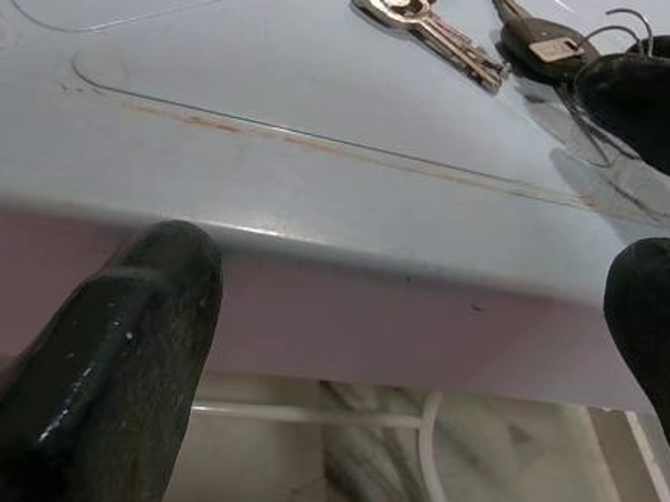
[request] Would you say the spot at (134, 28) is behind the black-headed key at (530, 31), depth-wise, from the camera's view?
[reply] nope
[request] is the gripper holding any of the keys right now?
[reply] no, none of the keys are held between its fingers.
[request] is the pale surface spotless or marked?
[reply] it's marked, with brownish stains along its groove.
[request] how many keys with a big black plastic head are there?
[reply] there's just one.
